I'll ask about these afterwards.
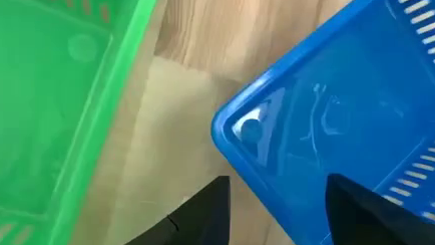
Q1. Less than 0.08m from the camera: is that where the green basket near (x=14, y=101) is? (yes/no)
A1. no

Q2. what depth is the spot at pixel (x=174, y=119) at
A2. The z-distance from the camera to the spot at pixel (x=174, y=119) is 0.162m.

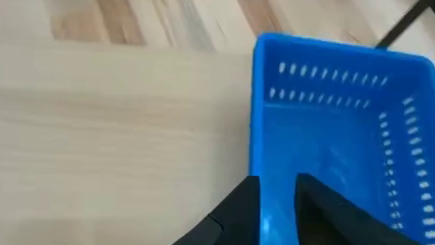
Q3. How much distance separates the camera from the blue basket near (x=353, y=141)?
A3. The z-distance from the camera to the blue basket near (x=353, y=141) is 0.234m.

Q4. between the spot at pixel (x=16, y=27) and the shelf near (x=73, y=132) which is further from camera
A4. Comparing how far the spot at pixel (x=16, y=27) and the shelf near (x=73, y=132) are from the camera, the farther is the spot at pixel (x=16, y=27).

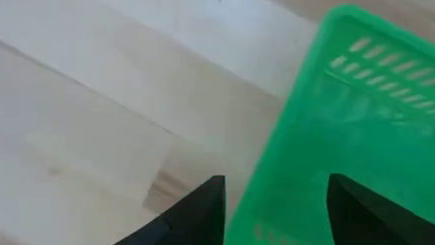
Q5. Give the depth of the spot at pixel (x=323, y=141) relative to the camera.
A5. The scene depth at the spot at pixel (x=323, y=141) is 0.180m.

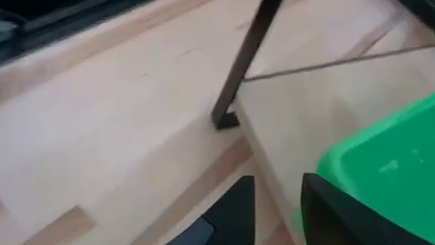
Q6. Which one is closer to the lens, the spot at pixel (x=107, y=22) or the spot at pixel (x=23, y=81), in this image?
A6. Weighing the spot at pixel (x=107, y=22) against the spot at pixel (x=23, y=81) for camera distance, the nearer is the spot at pixel (x=23, y=81).

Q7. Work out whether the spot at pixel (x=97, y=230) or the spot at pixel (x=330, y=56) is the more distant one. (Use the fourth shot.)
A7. Between the spot at pixel (x=97, y=230) and the spot at pixel (x=330, y=56), the one lying at greater depth is the spot at pixel (x=330, y=56).

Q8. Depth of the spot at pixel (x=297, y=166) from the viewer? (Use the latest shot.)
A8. The distance between the lens and the spot at pixel (x=297, y=166) is 0.179m.

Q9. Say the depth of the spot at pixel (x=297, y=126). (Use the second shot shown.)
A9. The spot at pixel (x=297, y=126) sits 0.238m from the camera.

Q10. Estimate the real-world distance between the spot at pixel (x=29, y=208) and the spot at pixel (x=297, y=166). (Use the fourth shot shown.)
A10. Going straight from the spot at pixel (x=29, y=208) to the spot at pixel (x=297, y=166) covers 0.147m.

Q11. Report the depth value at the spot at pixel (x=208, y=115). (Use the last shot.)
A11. The camera is separated from the spot at pixel (x=208, y=115) by 0.232m.

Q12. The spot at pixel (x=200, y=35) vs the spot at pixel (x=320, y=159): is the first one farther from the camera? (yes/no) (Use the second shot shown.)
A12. yes

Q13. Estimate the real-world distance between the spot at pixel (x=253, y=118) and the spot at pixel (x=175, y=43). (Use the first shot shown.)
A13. The direct distance between the spot at pixel (x=253, y=118) and the spot at pixel (x=175, y=43) works out to 0.054m.

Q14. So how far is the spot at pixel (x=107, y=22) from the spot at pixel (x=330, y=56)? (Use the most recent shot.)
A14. The distance from the spot at pixel (x=107, y=22) to the spot at pixel (x=330, y=56) is 0.189m.

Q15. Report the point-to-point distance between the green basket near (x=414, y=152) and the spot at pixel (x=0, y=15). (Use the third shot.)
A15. Measured point to point, the green basket near (x=414, y=152) and the spot at pixel (x=0, y=15) are 0.245m apart.

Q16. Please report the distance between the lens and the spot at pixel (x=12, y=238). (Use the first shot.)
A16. From where the picture was taken, the spot at pixel (x=12, y=238) is about 0.134m away.

